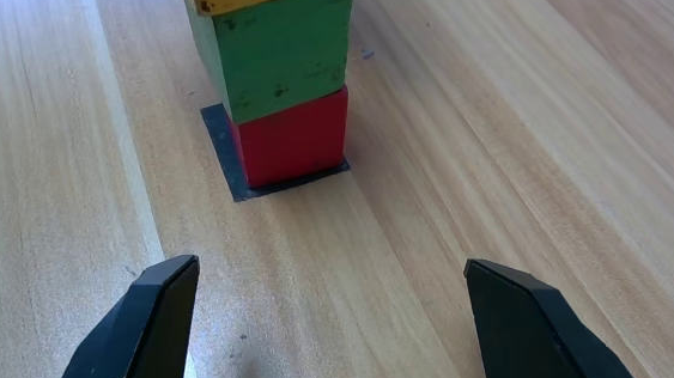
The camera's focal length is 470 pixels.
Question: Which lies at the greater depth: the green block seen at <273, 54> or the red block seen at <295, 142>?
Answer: The farther one is the red block.

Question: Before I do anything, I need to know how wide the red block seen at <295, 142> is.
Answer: Just about 4.1cm.

